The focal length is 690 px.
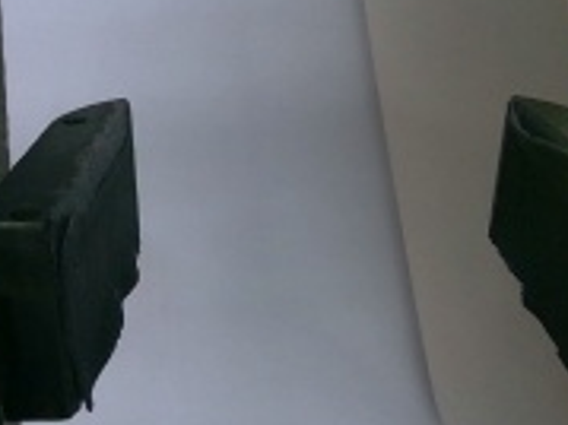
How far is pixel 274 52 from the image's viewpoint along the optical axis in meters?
0.25

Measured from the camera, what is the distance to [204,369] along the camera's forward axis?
230 mm

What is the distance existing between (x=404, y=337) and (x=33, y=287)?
17.8cm

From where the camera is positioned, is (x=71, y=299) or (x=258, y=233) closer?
(x=71, y=299)

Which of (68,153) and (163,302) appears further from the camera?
(163,302)

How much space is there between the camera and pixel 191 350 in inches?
9.07

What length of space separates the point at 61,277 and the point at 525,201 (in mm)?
64

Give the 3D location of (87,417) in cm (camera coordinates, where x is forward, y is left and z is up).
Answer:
(22.5, 6.4, -6.6)

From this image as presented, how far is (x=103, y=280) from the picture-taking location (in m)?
0.09

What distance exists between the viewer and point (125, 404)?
22.6 cm

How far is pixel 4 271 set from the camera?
7.4cm

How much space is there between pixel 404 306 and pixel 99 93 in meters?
0.13

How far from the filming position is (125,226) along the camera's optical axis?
98mm

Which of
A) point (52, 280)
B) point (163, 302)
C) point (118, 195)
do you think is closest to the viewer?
point (52, 280)

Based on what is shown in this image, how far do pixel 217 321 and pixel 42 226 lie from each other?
6.39 inches

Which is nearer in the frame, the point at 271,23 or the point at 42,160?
the point at 42,160

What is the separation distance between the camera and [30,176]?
0.08 meters

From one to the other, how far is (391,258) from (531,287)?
5.50 inches

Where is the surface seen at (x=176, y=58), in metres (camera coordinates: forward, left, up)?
(0.244, 0.039, 0.056)

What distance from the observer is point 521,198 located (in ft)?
0.33

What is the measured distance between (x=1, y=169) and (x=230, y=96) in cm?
74.3

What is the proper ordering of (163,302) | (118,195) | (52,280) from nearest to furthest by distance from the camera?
(52,280) → (118,195) → (163,302)

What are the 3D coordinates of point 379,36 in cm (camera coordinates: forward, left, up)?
(23.0, -3.2, 6.0)
